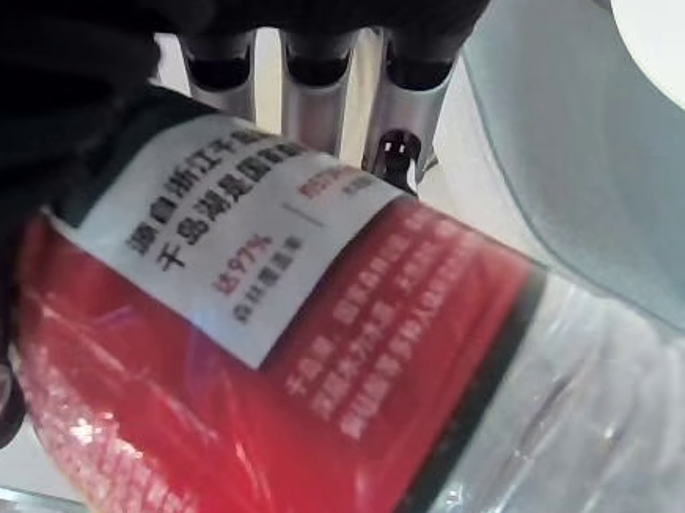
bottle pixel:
(376, 400)
